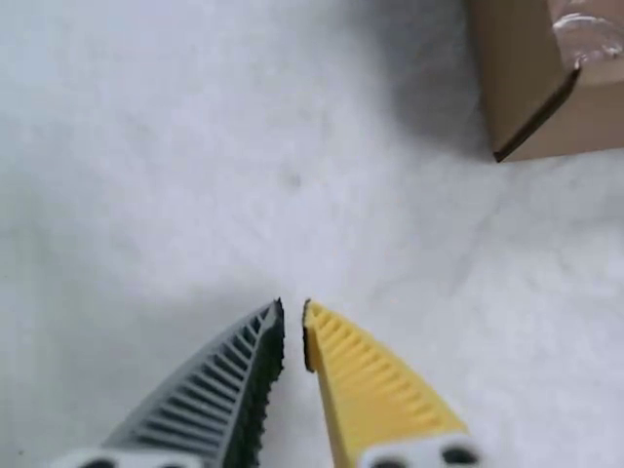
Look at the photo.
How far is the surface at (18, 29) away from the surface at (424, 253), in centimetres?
The real-world distance between the surface at (18, 29) and the surface at (424, 253) is approximately 18.1 cm.
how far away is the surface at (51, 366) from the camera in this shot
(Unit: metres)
The camera sees the surface at (51, 366) at a depth of 0.155 m.
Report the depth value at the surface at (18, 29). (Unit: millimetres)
The distance between the lens and the surface at (18, 29) is 176 mm.
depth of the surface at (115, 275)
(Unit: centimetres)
Along the camera's viewing axis, the surface at (115, 275) is 15.6 cm out.
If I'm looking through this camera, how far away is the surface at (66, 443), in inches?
Along the camera's viewing axis, the surface at (66, 443) is 5.9 in out.
